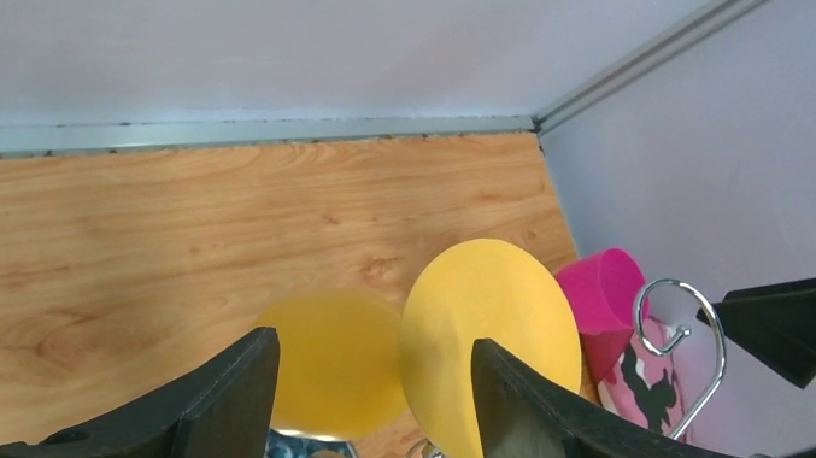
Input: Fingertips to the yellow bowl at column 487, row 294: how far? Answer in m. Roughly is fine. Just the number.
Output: 0.04
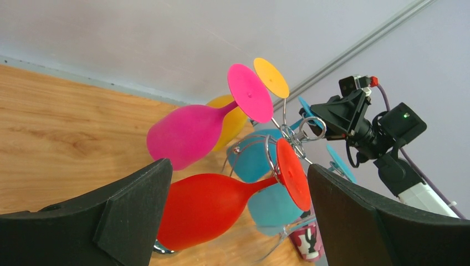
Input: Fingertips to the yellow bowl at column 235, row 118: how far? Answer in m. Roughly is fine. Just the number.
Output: 0.25
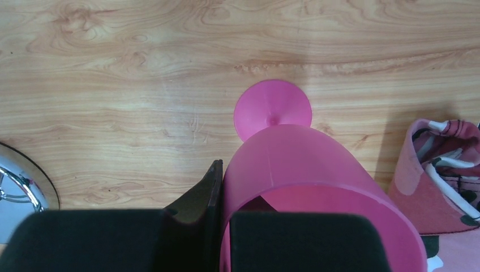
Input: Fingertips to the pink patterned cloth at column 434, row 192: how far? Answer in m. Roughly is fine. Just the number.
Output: 0.16
